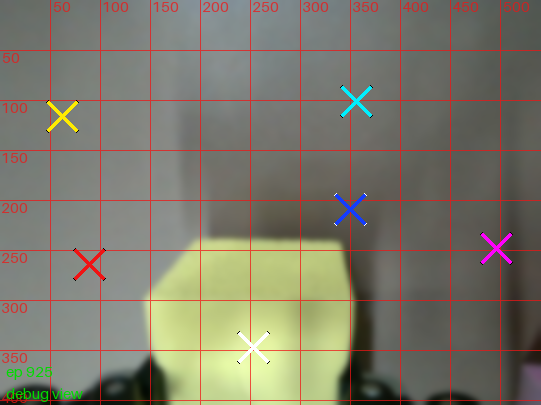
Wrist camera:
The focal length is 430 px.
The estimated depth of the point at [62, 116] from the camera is 7.2 inches.
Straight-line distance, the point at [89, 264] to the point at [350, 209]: 4.7 inches.
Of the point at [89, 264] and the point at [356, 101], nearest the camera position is the point at [356, 101].
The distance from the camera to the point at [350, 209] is 7.0 inches.
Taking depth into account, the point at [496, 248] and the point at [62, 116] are 7.5 inches apart.
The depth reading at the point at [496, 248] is 6.8 inches.
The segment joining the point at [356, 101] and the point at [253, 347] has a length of 4.0 inches.
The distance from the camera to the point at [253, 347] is 4.8 inches.
